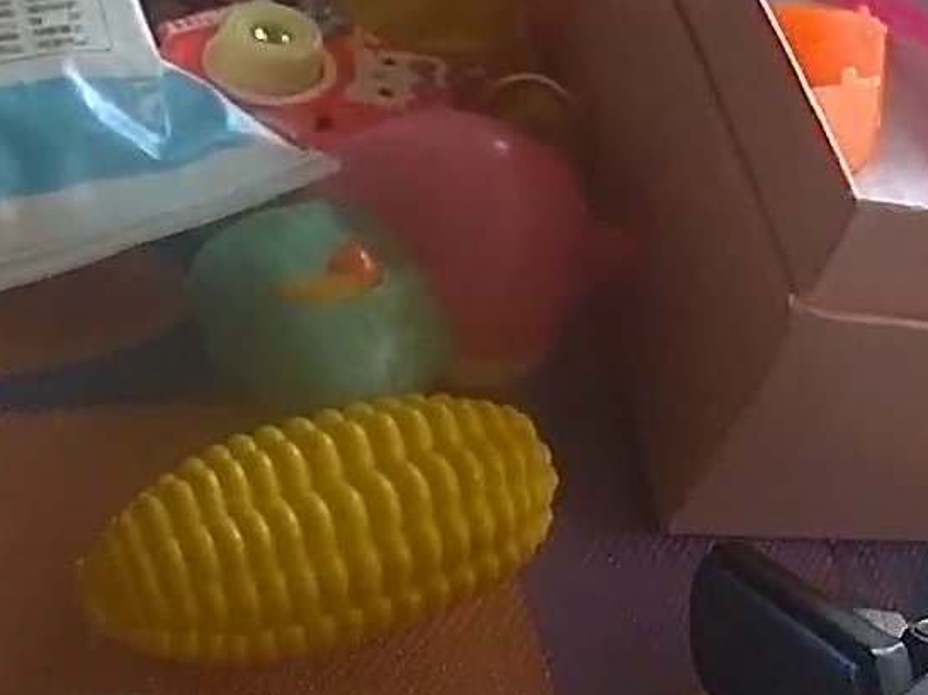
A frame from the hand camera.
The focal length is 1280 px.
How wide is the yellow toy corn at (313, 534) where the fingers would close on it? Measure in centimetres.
3.0 cm.
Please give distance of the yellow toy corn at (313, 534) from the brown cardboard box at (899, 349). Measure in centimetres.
8.2 cm.
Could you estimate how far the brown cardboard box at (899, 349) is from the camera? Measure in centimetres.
15.9 cm.
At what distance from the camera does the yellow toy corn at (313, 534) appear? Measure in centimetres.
15.1 cm.
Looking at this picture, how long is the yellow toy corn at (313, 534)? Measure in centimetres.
6.5 cm.
